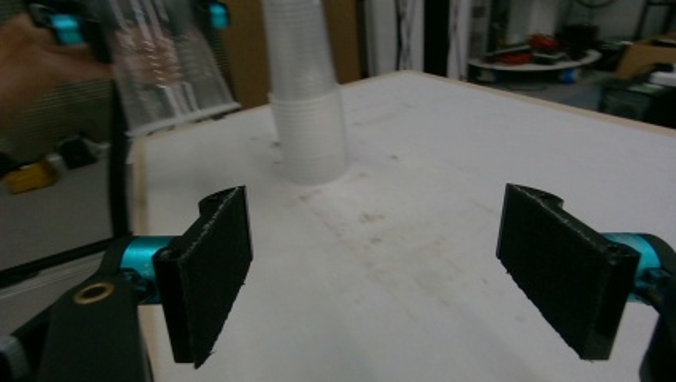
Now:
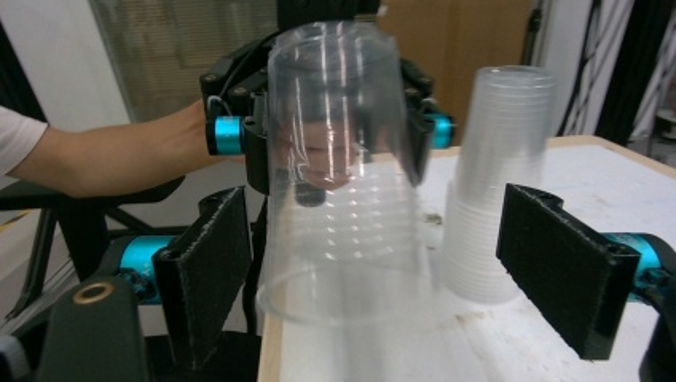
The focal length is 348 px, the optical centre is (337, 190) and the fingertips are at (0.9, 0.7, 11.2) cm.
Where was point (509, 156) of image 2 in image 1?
[301, 49]
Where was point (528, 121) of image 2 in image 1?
[307, 17]
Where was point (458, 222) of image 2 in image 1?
[282, 118]
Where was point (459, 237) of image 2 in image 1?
[287, 132]
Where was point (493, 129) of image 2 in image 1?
[283, 28]
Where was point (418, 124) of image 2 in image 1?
[200, 7]
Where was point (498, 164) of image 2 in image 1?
[294, 55]
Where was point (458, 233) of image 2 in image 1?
[285, 129]
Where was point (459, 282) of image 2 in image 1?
[296, 172]
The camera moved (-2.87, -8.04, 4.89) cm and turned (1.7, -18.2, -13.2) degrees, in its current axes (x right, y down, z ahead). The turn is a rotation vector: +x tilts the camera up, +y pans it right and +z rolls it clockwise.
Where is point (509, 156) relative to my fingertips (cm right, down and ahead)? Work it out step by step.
In image 1: (301, 49)
Lens distortion: small
Without the rotation = (301, 49) rotated by (-1.7, 18.2, 13.2) degrees = (445, 65)
Parallax in y = 65 - 156 = -91 px
Pixels from centre = 65 - 190 = -125 px
Depth = (focal length * move down - pixels from centre * move ahead) / parallax = (348 * (-8.04) - (-125) * 4.89) / (-91) = (-2797.92 - (-611.25)) / (-91) = -2186.67 / (-91) = 24.0 cm
Right of the camera = (x - centre x) * depth / focal length = (509 - 337) * 24.0 / 348 = 11.9 cm
Down from the camera = (y - centre y) * depth / focal length = (156 - 190) * 24.0 / 348 = -2.3 cm
From the fingertips = (right, down, depth) - fingertips = (11.9, -2.3, 24.0) - (0.9, 0.7, 11.2) = (11.0, -3.0, 12.8) cm
If I closed now, would that point be between the fingertips? no
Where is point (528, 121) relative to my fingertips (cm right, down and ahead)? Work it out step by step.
In image 1: (307, 17)
Lens distortion: small
Without the rotation = (307, 17) rotated by (-1.7, 18.2, 13.2) degrees = (459, 33)
Parallax in y = 33 - 121 = -88 px
Pixels from centre = 33 - 190 = -157 px
Depth = (focal length * move down - pixels from centre * move ahead) / parallax = (348 * (-8.04) - (-157) * 4.89) / (-88) = (-2797.92 - (-767.73)) / (-88) = -2030.19 / (-88) = 23.1 cm
Right of the camera = (x - centre x) * depth / focal length = (528 - 337) * 23.1 / 348 = 12.7 cm
Down from the camera = (y - centre y) * depth / focal length = (121 - 190) * 23.1 / 348 = -4.6 cm
From the fingertips = (right, down, depth) - fingertips = (12.7, -4.6, 23.1) - (0.9, 0.7, 11.2) = (11.8, -5.3, 11.9) cm
If I closed now, would that point be between the fingertips? no
